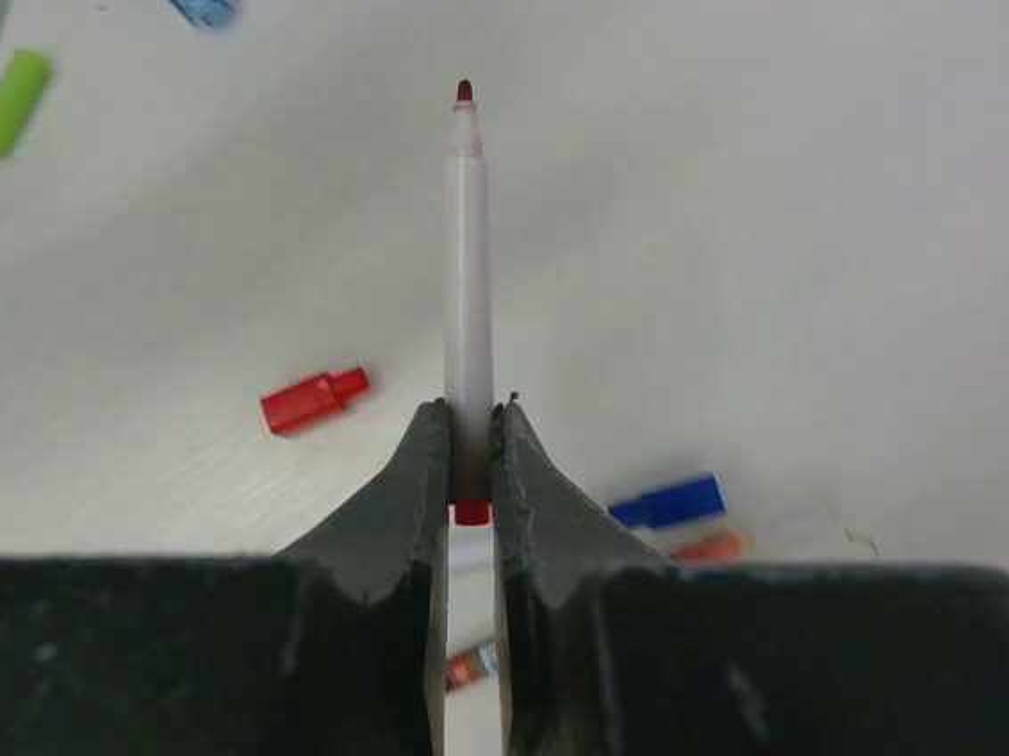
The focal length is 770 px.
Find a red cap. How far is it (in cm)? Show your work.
Position in the image: (314, 398)
Opposite edges: (265, 419), (365, 377)
Size in pixels = √((365 − 265)² + (419 − 377)²) = 108 px
Physical size ≈ 3.5 cm
Depth = focal length × physical size ÷ size in pixels = 770 × 3.5 ÷ 108 = 25.0 cm
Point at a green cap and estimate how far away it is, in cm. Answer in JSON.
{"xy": [25, 77], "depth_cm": 28.7}
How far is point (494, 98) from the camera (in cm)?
27.6
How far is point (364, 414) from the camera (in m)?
0.252
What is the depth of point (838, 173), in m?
0.257
